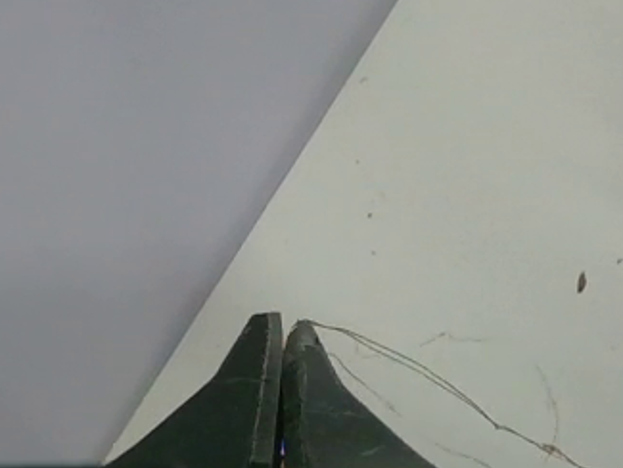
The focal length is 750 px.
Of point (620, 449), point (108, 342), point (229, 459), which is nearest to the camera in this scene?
point (229, 459)

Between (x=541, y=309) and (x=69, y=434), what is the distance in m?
0.447

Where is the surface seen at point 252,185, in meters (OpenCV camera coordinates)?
(-0.056, -0.045, 0.696)

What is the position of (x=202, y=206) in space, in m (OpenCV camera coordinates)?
(-0.098, -0.025, 0.670)

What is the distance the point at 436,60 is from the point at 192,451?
1.976 ft

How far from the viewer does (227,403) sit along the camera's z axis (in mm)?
98

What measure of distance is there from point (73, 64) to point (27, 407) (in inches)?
12.31

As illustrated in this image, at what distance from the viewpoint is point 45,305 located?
2.013ft

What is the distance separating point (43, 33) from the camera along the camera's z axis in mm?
506

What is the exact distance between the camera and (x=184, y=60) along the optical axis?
58.8cm

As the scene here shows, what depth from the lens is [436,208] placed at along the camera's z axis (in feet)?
1.989

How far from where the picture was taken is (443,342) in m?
0.567

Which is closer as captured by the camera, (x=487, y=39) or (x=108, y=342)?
(x=487, y=39)

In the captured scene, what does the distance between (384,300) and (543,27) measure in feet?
0.814

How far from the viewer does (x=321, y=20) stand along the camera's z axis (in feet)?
2.151

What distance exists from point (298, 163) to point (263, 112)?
6.5cm

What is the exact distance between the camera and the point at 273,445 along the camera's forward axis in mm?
89

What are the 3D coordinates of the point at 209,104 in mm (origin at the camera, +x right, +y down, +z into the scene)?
(-85, -108, 623)

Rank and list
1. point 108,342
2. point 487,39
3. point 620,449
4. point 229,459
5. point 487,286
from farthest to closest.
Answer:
point 108,342 > point 487,39 > point 487,286 > point 620,449 > point 229,459

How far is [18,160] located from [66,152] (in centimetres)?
3.6

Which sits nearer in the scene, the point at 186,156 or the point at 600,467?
the point at 600,467

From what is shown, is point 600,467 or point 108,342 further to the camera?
point 108,342

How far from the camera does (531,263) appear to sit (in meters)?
0.547
